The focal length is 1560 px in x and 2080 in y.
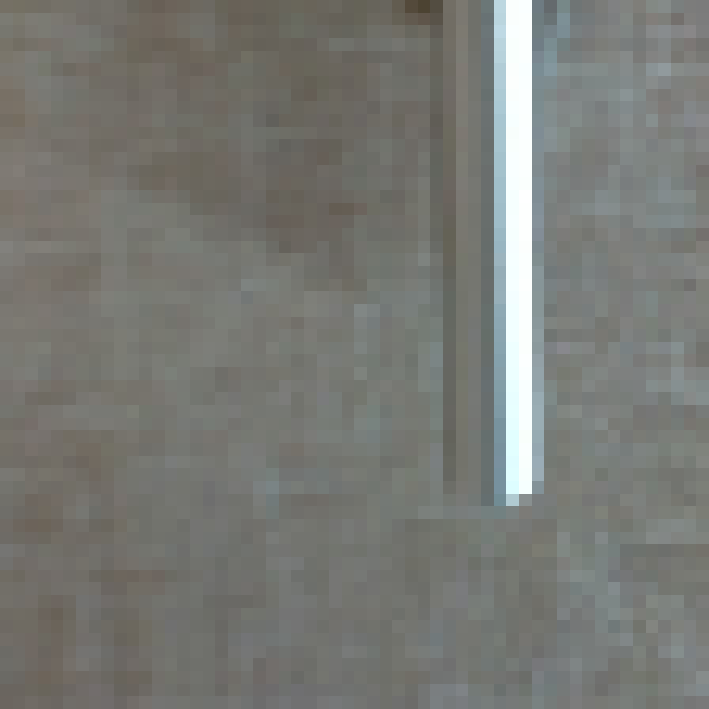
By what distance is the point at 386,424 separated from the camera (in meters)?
0.219

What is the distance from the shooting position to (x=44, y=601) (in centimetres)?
23.4

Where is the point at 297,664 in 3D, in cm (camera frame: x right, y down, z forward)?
(-0.8, 3.5, 23.2)

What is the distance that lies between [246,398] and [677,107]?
0.219 feet

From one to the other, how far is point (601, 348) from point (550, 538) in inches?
0.91

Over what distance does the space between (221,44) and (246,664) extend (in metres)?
0.071

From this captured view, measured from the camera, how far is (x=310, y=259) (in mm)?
213

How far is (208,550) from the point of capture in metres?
0.228

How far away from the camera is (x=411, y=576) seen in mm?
225

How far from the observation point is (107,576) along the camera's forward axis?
0.231 metres

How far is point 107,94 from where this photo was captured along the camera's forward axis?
0.687ft

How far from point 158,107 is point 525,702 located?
8.3 cm

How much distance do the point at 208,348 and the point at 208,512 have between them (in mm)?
19

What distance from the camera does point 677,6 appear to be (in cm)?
19.4

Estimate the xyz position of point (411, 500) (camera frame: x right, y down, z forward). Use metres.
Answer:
(0.008, 0.016, 0.222)

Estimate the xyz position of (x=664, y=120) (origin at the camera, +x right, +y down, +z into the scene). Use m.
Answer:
(0.040, -0.022, 0.199)

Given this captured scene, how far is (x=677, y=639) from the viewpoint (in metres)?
0.221
